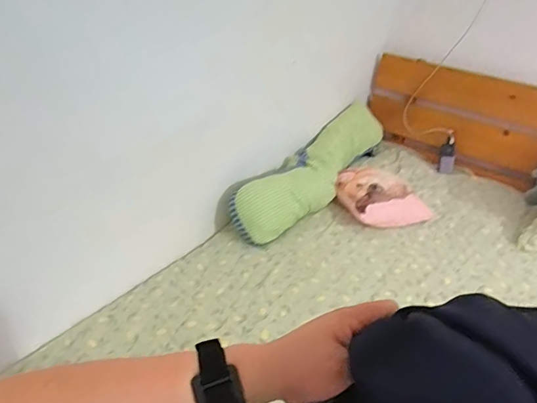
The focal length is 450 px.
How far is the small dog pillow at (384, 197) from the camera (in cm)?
151.3
